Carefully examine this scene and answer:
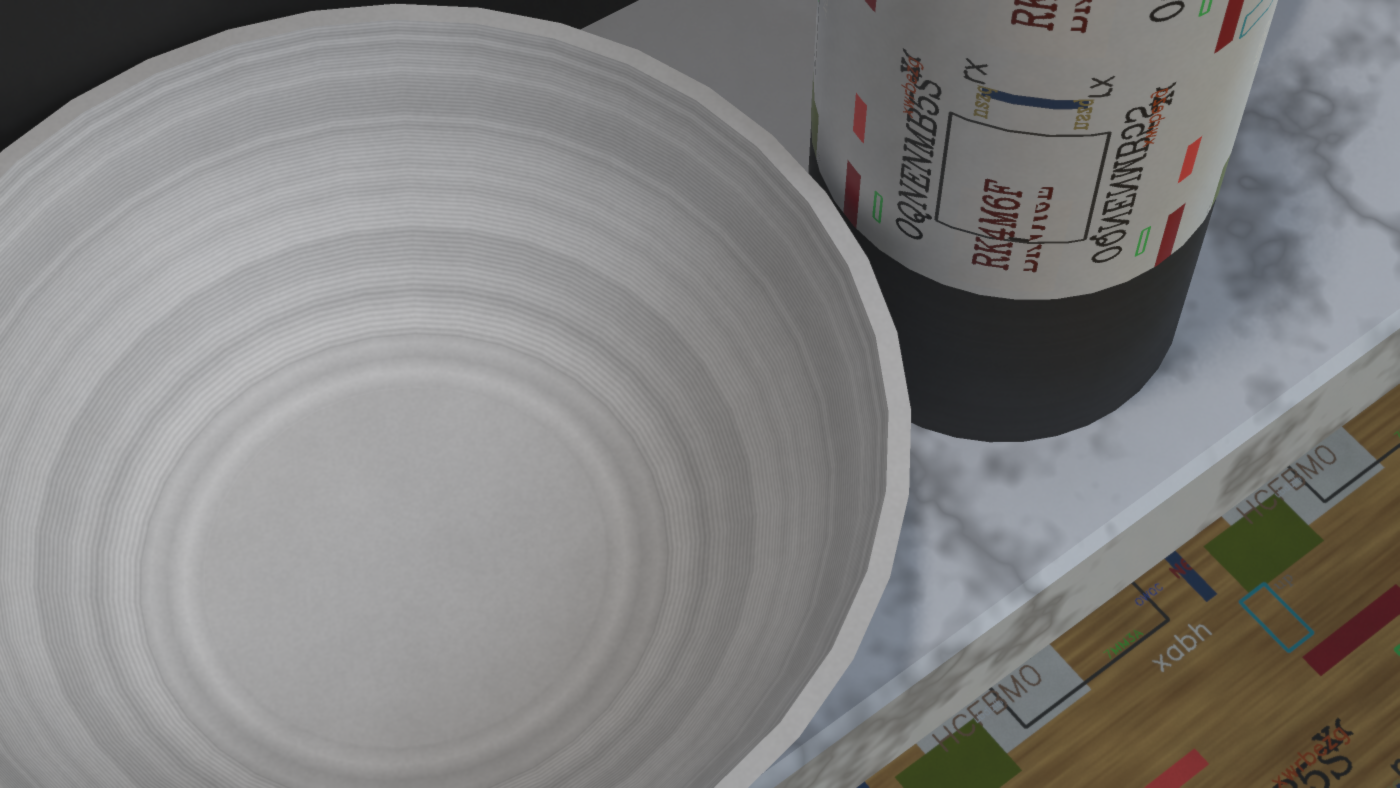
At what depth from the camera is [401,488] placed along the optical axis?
0.360m

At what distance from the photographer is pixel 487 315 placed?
0.371m

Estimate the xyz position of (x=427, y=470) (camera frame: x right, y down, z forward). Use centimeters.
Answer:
(-4.1, 1.1, 36.1)

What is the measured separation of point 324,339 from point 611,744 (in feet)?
0.269

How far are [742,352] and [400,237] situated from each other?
0.058m

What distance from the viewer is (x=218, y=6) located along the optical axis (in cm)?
35.4

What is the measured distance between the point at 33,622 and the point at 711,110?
0.119 metres

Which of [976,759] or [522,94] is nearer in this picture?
[522,94]

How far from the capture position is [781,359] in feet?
1.136

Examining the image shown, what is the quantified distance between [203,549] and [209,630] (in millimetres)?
13

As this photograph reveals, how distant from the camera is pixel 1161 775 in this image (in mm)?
1080

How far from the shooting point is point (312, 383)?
36.9 cm

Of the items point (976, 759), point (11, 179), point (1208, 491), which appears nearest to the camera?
point (11, 179)

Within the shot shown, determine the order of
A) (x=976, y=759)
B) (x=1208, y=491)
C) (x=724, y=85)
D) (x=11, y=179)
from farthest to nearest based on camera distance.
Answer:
(x=976, y=759), (x=724, y=85), (x=1208, y=491), (x=11, y=179)

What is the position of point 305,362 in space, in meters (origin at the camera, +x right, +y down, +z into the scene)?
(-0.061, -0.005, 0.370)

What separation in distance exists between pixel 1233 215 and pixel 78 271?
0.181m

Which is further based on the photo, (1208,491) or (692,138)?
(1208,491)

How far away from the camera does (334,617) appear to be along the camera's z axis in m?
0.349

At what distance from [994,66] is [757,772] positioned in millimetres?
90

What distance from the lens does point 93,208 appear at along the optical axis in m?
0.352

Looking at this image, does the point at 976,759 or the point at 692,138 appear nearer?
the point at 692,138

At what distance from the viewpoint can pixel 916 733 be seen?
0.369m

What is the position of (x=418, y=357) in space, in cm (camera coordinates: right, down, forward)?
(-4.3, -0.6, 37.1)
